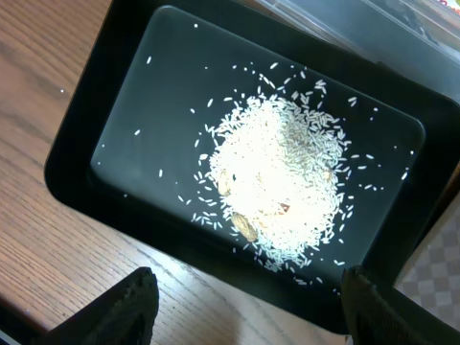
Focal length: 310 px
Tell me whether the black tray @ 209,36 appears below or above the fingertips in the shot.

Above

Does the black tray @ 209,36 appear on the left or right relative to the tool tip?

Left!

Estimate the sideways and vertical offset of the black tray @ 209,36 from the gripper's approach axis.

Left by 31 mm / up by 61 mm

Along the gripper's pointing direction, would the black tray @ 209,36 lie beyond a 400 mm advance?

No

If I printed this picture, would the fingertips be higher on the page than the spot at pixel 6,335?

Yes

